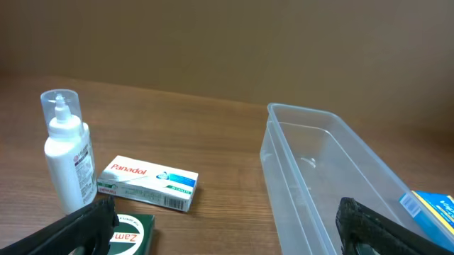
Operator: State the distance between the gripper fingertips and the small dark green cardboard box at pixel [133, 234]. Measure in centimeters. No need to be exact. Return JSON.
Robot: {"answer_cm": 18}
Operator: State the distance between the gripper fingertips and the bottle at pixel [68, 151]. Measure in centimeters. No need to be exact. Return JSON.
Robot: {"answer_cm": 20}
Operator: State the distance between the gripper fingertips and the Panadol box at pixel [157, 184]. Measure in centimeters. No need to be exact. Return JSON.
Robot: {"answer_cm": 21}
